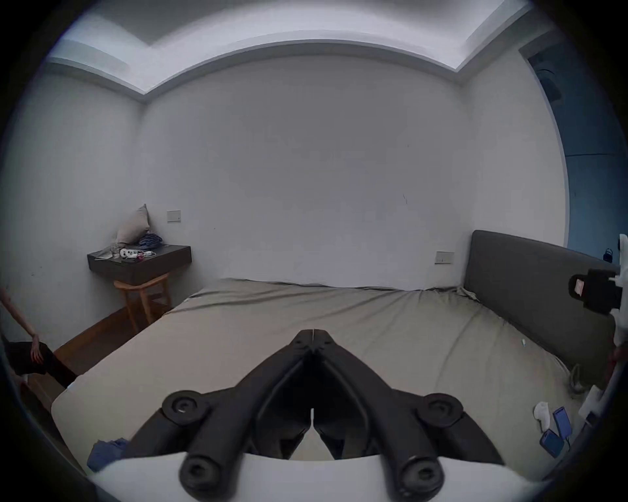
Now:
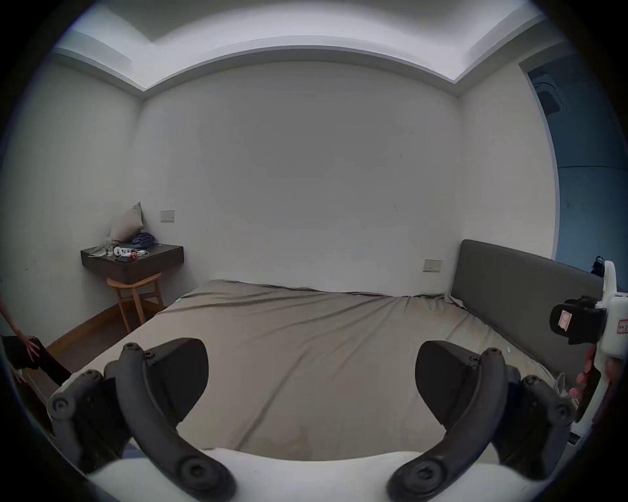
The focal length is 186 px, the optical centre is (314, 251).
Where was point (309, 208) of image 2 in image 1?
[318, 202]
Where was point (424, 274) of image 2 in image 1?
[436, 267]
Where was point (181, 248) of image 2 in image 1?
[188, 248]
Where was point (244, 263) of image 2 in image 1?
[253, 261]
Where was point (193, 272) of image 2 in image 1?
[201, 271]
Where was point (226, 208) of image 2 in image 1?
[233, 205]
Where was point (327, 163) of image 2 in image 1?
[334, 156]
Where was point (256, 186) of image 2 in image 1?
[263, 181]
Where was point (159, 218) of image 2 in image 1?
[165, 218]
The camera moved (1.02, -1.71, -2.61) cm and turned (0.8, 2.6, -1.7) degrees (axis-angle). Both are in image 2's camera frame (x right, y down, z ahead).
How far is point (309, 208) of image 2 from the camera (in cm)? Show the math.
Match in image 1: (318, 202)
Lens distortion: small
Without the rotation = (318, 202) rotated by (-0.8, -2.6, 1.7) degrees = (311, 205)
Parallax in y = 205 - 208 = -3 px, too small to triangulate
Estimated depth ≈ 121.2 cm
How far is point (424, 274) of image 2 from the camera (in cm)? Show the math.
Match in image 1: (436, 267)
Lens distortion: too large to triangulate
Estimated depth ≈ 128.5 cm
